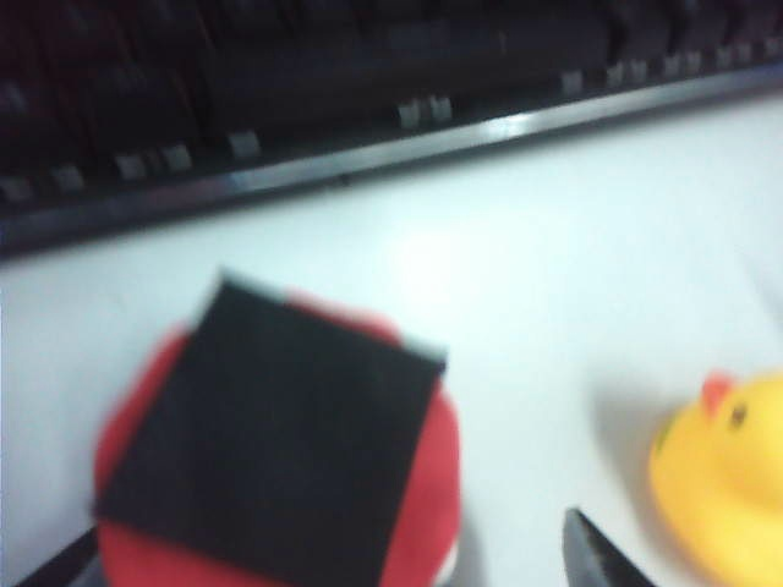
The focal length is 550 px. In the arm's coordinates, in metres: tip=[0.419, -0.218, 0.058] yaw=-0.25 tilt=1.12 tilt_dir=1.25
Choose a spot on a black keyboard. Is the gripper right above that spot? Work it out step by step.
Black keyboard: at (306, 110)
Where the gripper would land: (337, 544)
Gap right in the picture ≈ -0.017 m
Gap up in the picture ≈ 0.088 m
Picture right, in the arm's axes = (cos(yaw), sin(yaw)) = (cos(-0.25), sin(-0.25)) = (0.969, -0.247)
Picture up, in the arm's axes = (-sin(yaw), cos(yaw)) = (0.247, 0.969)
Move = gap right × picture right + gap up × picture up = -0.017 × (0.969, -0.247) + 0.088 × (0.247, 0.969) = (0.005, 0.089) m
Target = tip + move = (0.419, -0.218) + (0.005, 0.089) = (0.424, -0.129) m
Length of the move = √(0.005² + 0.089²) = 0.089 m
Lined up (within 0.02 m)? 0.089 ≥ 0.02, so no
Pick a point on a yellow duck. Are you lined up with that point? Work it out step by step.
Yellow duck: at (723, 478)
Where the gripper would land: (337, 544)
Gap right in the picture ≈ 0.077 m
Gap up in the picture ≈ 0.013 m
Picture right, in the arm's axes = (cos(yaw), sin(yaw)) = (cos(-0.25), sin(-0.25)) = (0.969, -0.247)
Picture up, in the arm's axes = (-sin(yaw), cos(yaw)) = (0.247, 0.969)
Move = gap right × picture right + gap up × picture up = 0.077 × (0.969, -0.247) + 0.013 × (0.247, 0.969) = (0.078, -0.006) m
Target = tip + move = (0.419, -0.218) + (0.078, -0.006) = (0.497, -0.224) m
Length of the move = √(0.078² + (-0.006)²) = 0.078 m
Lined up (within 0.02 m)? 0.078 ≥ 0.02, so no
